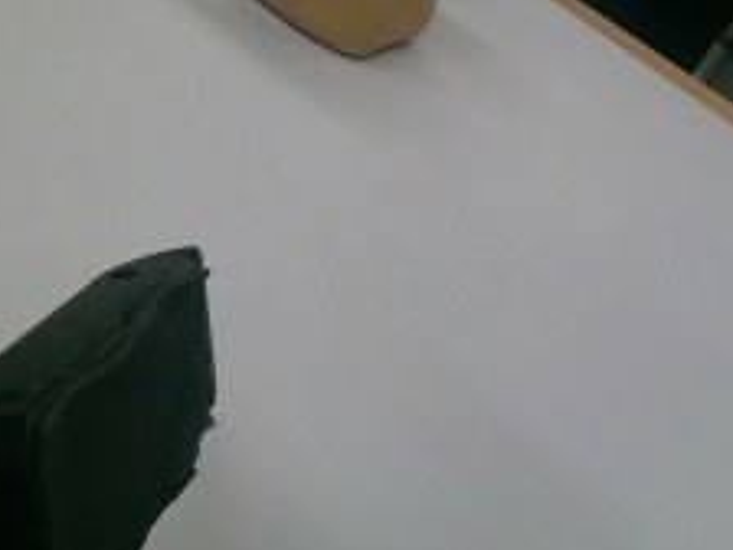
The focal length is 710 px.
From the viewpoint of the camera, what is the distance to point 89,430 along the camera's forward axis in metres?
0.07

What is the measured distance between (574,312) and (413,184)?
0.07 meters

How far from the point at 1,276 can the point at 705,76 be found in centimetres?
168.7

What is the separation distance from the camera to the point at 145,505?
8.1cm

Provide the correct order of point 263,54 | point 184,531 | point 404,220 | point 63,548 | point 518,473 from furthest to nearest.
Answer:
1. point 263,54
2. point 404,220
3. point 518,473
4. point 184,531
5. point 63,548

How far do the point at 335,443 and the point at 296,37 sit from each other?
0.590 feet

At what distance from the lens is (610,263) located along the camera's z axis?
0.25m

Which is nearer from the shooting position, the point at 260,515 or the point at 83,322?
the point at 83,322

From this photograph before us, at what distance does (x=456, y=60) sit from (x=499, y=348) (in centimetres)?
16.7

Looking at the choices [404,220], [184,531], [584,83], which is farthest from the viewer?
[584,83]

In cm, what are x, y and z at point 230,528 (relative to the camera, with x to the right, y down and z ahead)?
(-2.5, 4.9, 14.4)

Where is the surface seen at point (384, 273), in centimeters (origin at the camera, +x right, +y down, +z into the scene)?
(0.6, -0.1, 20.7)

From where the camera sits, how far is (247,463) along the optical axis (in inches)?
6.08

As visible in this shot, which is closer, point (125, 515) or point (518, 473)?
point (125, 515)

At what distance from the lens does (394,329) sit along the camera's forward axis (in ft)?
0.63

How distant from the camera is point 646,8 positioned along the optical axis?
62.10 inches

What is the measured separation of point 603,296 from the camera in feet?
0.76

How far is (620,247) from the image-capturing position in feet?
0.84

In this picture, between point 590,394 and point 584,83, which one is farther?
point 584,83

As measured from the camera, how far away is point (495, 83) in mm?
315

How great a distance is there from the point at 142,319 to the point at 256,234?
123 millimetres

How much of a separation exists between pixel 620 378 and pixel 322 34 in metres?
0.17

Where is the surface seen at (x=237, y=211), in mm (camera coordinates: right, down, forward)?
(-35, -18, 205)
